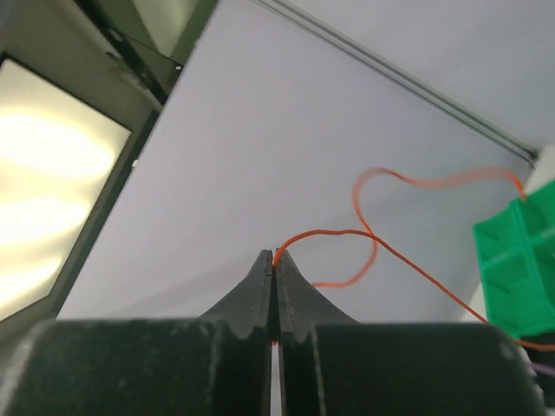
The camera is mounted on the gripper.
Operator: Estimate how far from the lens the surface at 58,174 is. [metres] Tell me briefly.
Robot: About 2.50 m from the camera.
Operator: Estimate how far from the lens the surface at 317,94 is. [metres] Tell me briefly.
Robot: About 0.88 m from the camera.
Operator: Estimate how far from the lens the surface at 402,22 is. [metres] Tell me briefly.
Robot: About 0.73 m from the camera.
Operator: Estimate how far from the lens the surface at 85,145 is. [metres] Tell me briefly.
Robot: About 2.64 m from the camera.
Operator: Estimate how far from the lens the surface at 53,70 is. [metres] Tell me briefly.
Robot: About 2.15 m from the camera.
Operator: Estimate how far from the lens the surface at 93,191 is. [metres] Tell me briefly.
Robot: About 3.06 m from the camera.
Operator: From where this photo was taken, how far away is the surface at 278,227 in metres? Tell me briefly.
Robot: 0.88 m, roughly.
